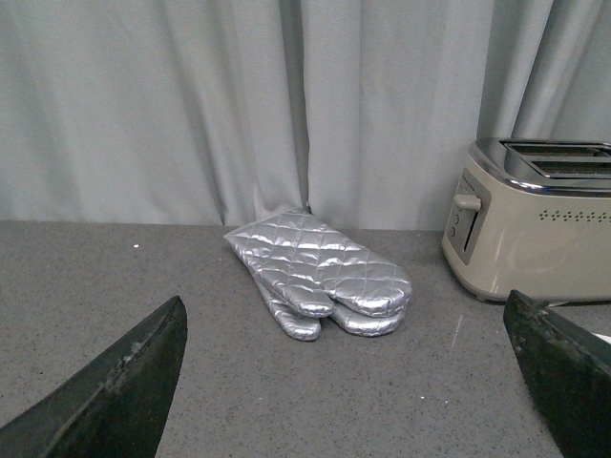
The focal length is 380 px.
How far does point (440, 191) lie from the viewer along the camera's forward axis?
62.5 cm

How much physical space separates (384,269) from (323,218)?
0.621 feet

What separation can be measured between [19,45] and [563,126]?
0.827 meters

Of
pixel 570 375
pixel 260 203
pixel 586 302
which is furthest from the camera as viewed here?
pixel 260 203

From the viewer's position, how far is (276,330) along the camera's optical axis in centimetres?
47.1

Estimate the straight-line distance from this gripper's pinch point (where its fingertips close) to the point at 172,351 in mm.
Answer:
44

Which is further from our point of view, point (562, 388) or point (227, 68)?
point (227, 68)

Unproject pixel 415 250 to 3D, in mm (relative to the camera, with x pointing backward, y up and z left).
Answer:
(-627, -26, -182)

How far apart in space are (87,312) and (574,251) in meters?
0.610

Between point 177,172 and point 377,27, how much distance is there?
0.373m

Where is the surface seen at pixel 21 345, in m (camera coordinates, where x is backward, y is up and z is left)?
(-0.437, -0.129, 0.329)

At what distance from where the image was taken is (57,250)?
23.62 inches

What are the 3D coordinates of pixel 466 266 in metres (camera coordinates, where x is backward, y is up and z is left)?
(-0.514, -0.043, -0.218)

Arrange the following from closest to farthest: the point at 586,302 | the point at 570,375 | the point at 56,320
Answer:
the point at 570,375
the point at 56,320
the point at 586,302

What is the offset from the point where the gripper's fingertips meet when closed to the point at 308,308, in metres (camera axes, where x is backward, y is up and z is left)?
(-0.337, -0.067, 0.006)

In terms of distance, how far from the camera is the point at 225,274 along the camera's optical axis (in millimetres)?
562

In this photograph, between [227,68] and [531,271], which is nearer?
[531,271]

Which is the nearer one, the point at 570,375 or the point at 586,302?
the point at 570,375

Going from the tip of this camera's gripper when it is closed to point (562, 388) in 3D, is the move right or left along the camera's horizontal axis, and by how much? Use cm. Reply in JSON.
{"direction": "right", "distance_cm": 4.3}

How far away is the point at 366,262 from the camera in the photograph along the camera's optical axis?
1.716ft

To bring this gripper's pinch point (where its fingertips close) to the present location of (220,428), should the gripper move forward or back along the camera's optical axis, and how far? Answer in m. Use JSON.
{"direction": "forward", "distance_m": 0.258}

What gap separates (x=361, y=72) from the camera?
1.765 feet

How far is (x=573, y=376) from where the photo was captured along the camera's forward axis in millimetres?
76

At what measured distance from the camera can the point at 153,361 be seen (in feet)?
0.259

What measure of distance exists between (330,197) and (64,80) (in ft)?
1.422

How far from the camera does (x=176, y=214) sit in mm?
671

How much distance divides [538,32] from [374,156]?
268 mm
